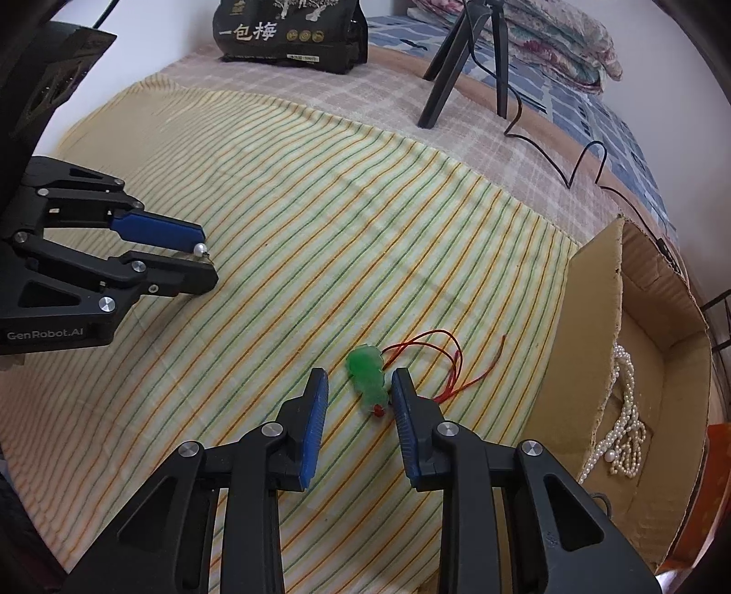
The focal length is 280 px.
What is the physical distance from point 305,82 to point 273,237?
0.219 metres

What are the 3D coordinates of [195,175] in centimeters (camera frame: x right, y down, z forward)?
(-12.1, -9.5, 16.6)

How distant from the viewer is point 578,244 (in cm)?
17.6

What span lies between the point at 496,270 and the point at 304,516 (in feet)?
0.550

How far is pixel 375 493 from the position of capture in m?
0.106

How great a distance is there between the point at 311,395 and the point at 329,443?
0.113 feet

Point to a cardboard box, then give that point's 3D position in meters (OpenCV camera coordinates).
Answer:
(589, 320), at (0.116, 0.008, 0.107)

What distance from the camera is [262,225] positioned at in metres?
0.152

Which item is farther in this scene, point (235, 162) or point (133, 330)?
point (235, 162)

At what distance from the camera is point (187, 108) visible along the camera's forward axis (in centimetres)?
20.3

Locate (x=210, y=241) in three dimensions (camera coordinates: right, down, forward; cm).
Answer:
(-8.7, -3.6, 14.6)

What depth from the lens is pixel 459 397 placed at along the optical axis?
124 millimetres

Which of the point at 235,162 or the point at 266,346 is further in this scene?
the point at 235,162

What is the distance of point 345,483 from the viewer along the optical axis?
0.350ft

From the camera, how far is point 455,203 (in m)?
0.171

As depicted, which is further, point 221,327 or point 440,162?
point 440,162

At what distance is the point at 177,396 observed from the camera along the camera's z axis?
11.2 centimetres

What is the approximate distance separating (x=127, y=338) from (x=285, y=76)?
0.311 metres

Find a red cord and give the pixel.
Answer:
(458,365)
